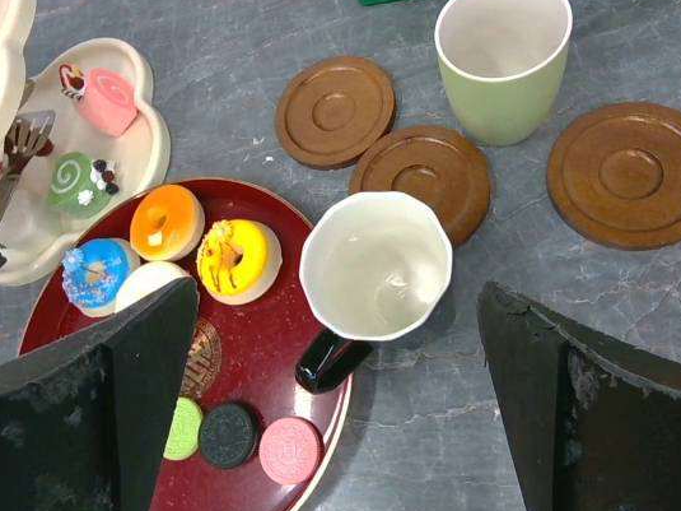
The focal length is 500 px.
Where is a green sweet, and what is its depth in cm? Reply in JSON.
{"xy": [73, 195], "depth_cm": 45.6}
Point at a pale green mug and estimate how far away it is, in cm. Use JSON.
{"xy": [503, 29], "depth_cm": 35.1}
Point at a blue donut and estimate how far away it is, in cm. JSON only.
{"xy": [98, 265], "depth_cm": 42.4}
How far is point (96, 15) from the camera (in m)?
0.601
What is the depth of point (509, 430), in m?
0.124
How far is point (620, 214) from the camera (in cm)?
33.8
